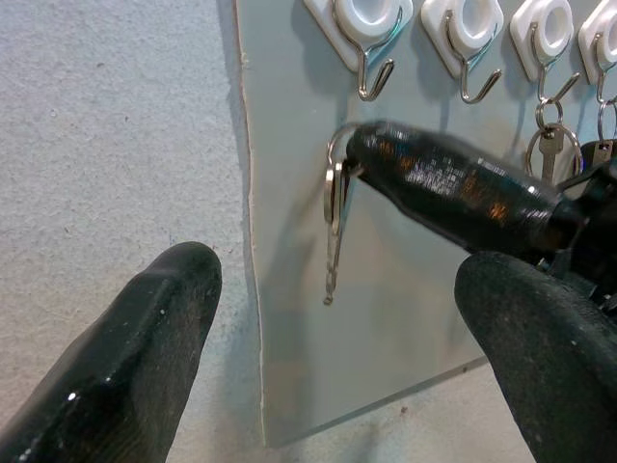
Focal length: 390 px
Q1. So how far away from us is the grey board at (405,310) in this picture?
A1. 20.2 cm.

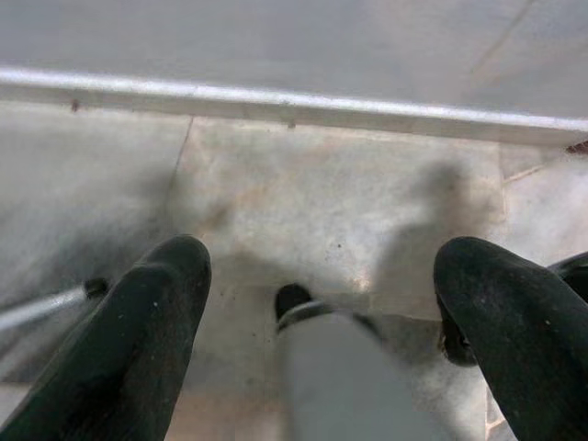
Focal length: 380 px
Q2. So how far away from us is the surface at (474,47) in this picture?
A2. 38.0 cm.

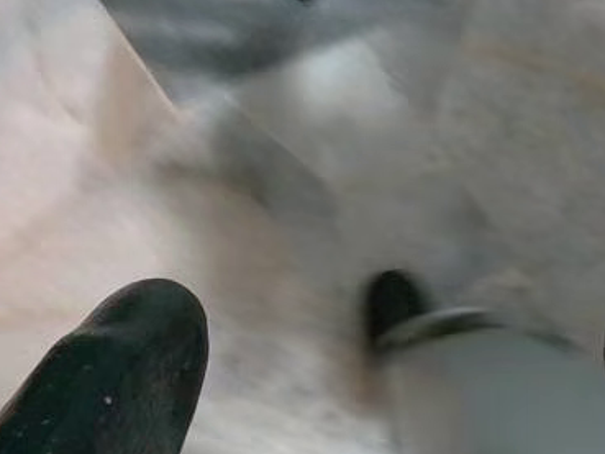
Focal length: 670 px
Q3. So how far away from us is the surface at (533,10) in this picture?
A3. 64.7 cm.

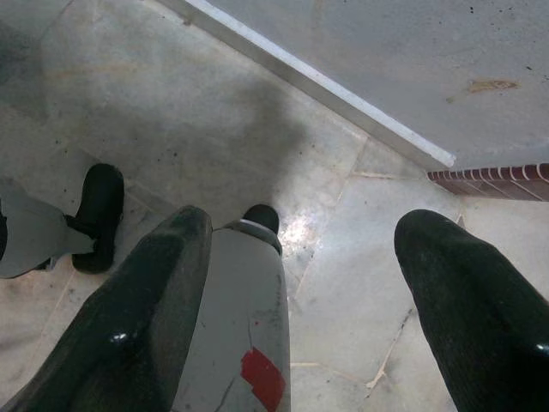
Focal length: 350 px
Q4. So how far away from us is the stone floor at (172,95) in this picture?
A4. 61.0 cm.

